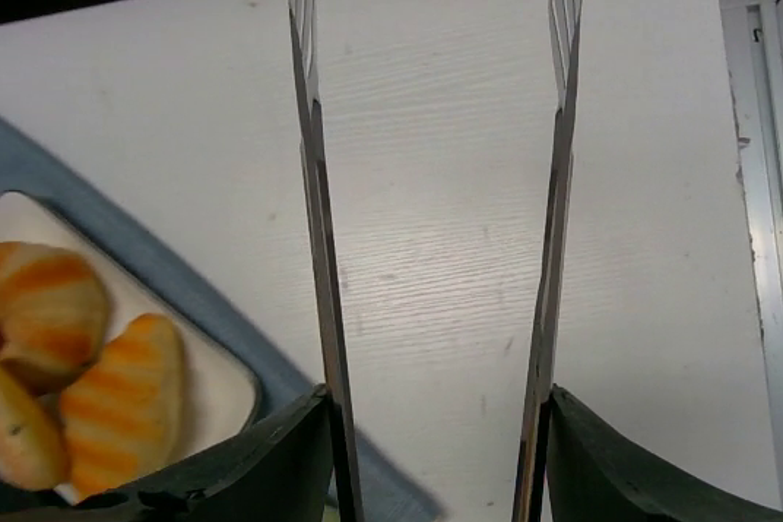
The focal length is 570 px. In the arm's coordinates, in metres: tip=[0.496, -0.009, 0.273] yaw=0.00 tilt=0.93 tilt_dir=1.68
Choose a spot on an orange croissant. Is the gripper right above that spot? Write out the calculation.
Orange croissant: at (126, 398)
Going straight down, the gripper lands at: (510, 371)
Offset right in the picture ~ -0.243 m
Offset up in the picture ~ -0.018 m
Picture right, in the arm's axes = (cos(yaw), sin(yaw)) = (cos(0.00), sin(0.00)) = (1.000, 0.000)
Picture up, in the arm's axes = (-sin(yaw), cos(yaw)) = (0.000, 1.000)
Move = offset right * picture right + offset up * picture up = -0.243 * (1.000, 0.000) + (-0.018) * (0.000, 1.000) = (-0.243, -0.018) m
Goal = tip + move = (0.496, -0.009) + (-0.243, -0.018) = (0.253, -0.027) m
Length of the move = sqrt((-0.243)**2 + (-0.018)**2) = 0.244 m
Lined up (within 0.02 m)? 0.244 >= 0.02, so no
